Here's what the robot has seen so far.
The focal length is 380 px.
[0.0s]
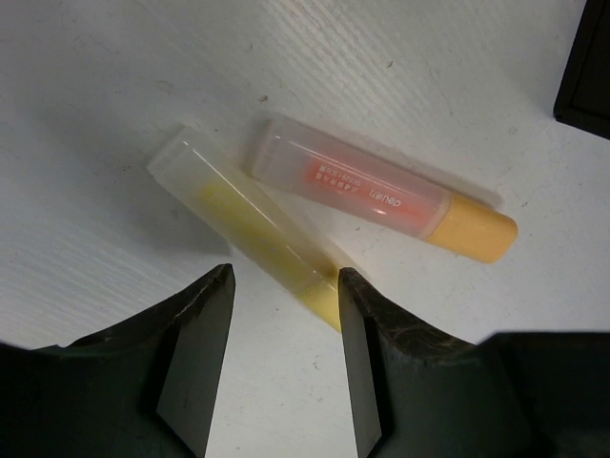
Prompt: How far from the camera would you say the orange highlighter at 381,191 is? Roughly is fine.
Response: Roughly 139mm from the viewpoint.

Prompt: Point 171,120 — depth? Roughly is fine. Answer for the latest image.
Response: 127mm.

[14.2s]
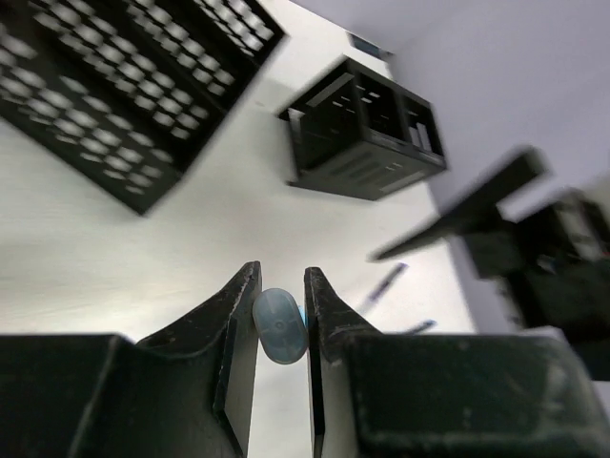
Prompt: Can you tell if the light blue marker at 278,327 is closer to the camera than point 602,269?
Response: yes

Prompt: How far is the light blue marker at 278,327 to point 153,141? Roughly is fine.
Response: The distance is about 317mm.

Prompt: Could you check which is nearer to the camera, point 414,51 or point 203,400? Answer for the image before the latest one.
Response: Point 203,400 is nearer.

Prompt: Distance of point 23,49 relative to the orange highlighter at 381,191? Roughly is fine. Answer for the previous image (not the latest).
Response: It comes to 122mm.

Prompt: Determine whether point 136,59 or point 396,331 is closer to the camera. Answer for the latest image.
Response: Going with point 136,59.

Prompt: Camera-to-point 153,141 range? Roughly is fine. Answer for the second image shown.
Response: About 373mm from the camera.

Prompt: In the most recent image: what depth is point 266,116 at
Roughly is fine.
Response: Estimated at 496mm.

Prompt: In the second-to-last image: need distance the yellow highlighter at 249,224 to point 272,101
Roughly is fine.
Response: It comes to 45mm.

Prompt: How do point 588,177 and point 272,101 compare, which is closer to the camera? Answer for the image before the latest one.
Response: Point 272,101 sits closer.

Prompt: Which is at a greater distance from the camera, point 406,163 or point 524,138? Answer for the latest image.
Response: Point 524,138, it's more distant.

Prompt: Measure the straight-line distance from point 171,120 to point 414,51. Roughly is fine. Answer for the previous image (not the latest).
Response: 88mm

